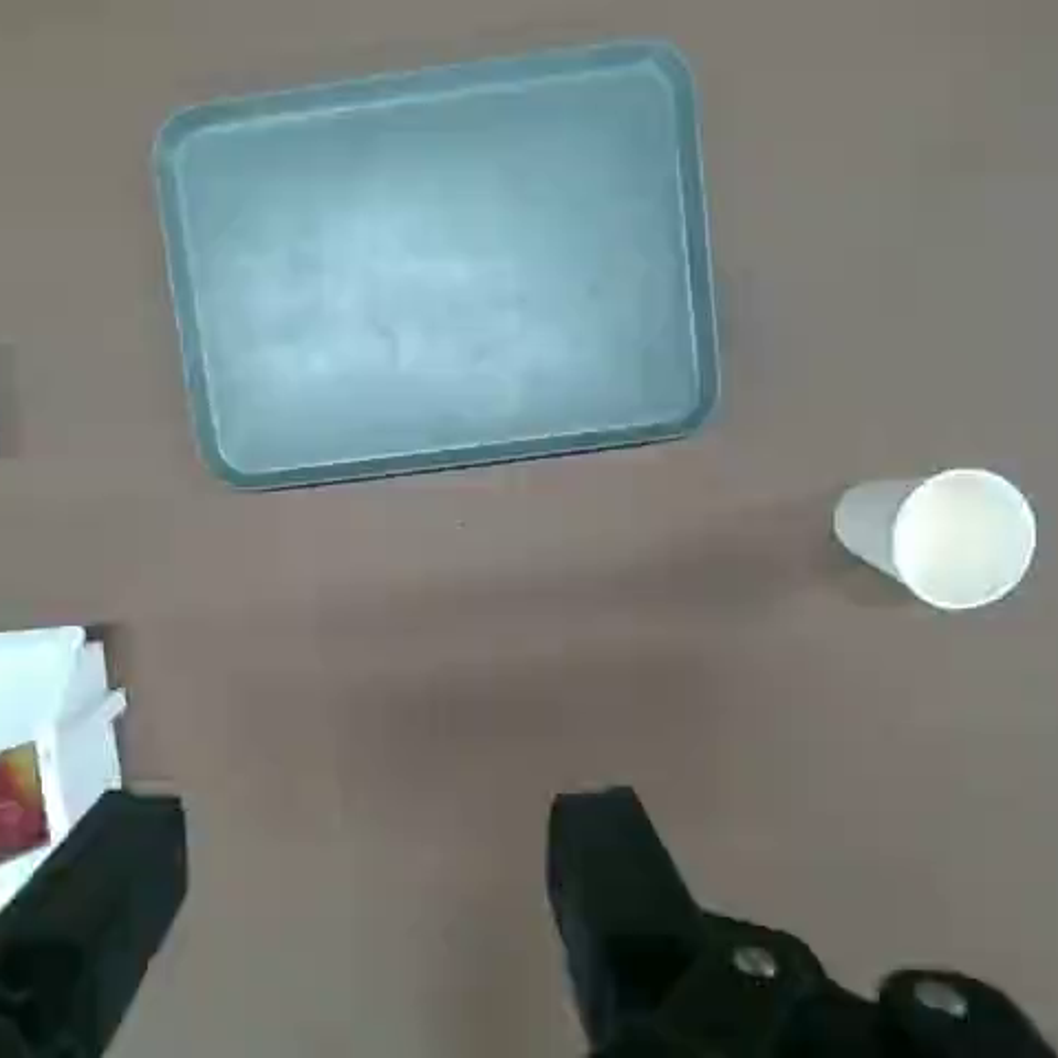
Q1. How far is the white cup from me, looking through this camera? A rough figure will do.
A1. 47cm

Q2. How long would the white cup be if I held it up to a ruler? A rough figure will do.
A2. 11cm

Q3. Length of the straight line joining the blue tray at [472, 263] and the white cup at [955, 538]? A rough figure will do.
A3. 33cm

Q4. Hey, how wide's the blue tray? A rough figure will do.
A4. 36cm

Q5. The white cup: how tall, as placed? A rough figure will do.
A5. 11cm

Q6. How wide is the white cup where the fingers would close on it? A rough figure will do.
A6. 7cm

